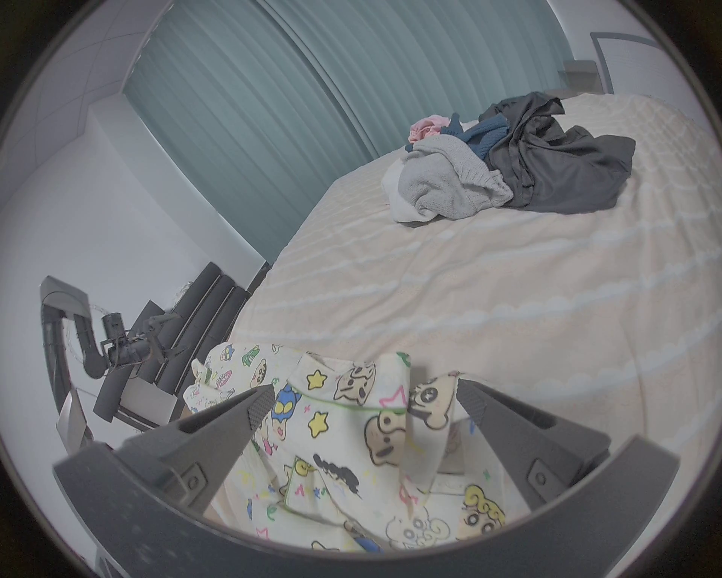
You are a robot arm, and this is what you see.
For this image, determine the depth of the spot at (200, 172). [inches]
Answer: Looks like 52.9in.
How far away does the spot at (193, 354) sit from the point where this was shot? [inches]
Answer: It's roughly 49.8in from the lens.
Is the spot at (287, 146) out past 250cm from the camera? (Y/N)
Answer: N
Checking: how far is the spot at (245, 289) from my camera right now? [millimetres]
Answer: Approximately 1897mm.
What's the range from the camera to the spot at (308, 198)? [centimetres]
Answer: Maybe 160.1cm.
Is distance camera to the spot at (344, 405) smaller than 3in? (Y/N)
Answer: N
